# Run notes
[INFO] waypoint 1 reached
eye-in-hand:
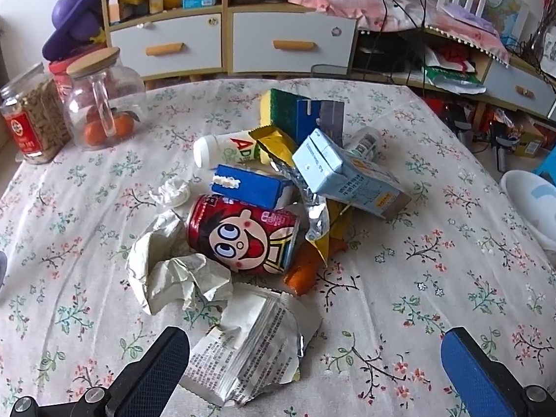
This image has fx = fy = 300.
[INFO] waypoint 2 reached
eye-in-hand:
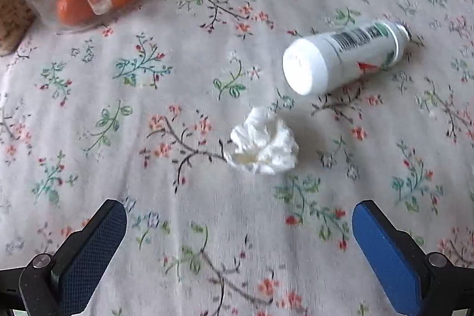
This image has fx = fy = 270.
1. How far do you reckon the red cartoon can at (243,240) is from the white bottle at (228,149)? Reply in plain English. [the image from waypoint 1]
The distance from the red cartoon can at (243,240) to the white bottle at (228,149) is 5.1 inches.
